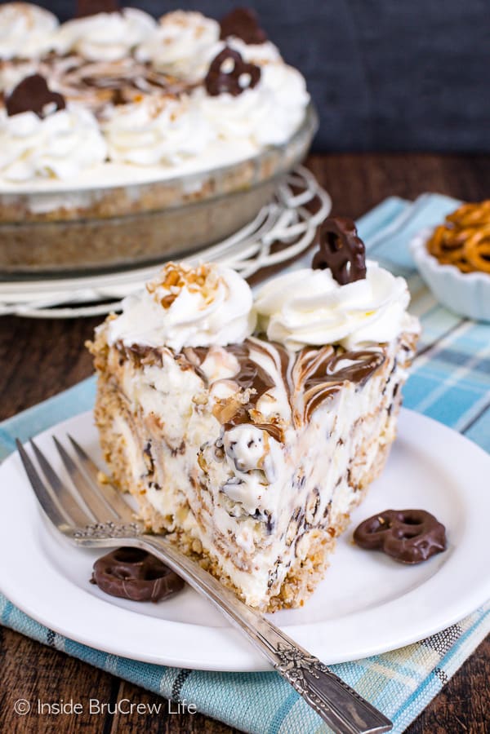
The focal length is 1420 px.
(1) Depth to the whipped cream rosette located at column 333, row 308, please. (in centimeters) Reply in plain English.
Solution: The camera is 40.7 cm from the whipped cream rosette located at column 333, row 308.
(2) How far away from the viewer does the chocolate covered pretzel located at column 135, row 576 sit, in centimeters? Reply in plain English.
Solution: I'd say 38.0 cm.
(3) Can you tell how far the spot at pixel column 280, row 592 is from the camera, in centimeters? Reply in plain English.
Solution: Depth: 37.9 cm.
(4) Checking: how far is the spot at pixel column 60, row 511 from my camera right now, in centimeters? Reply in plain English.
Solution: Close to 40.1 cm.
(5) Tell me the distance between the camera and the spot at pixel column 186, row 196. (in centimeters) Reply in plain English.
Solution: That's 53.7 cm.
